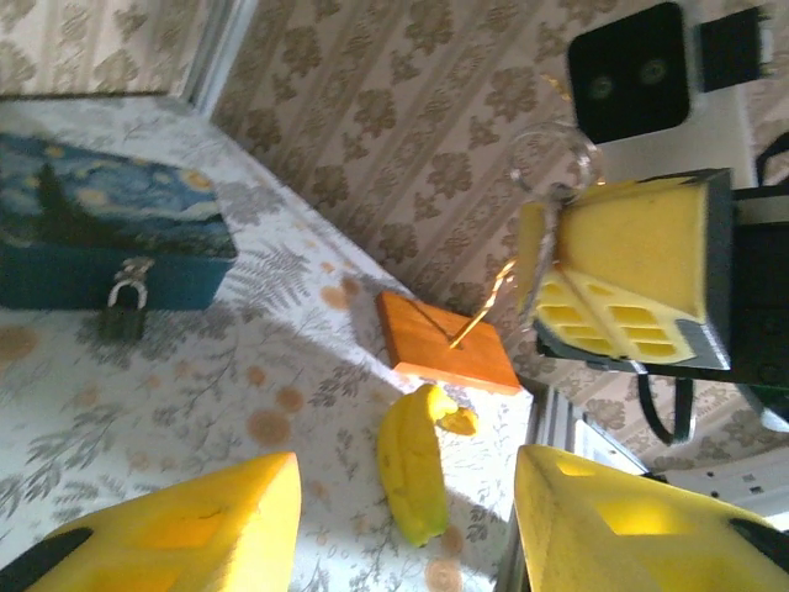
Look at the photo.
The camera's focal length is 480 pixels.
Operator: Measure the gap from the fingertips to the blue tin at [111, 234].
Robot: 369 mm.
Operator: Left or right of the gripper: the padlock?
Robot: Left.
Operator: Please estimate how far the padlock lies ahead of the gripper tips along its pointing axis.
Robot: 272 mm.
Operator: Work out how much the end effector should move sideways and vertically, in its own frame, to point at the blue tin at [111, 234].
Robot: 228 mm to the left / 47 mm down.
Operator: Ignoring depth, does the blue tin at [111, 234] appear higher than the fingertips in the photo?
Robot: Yes.
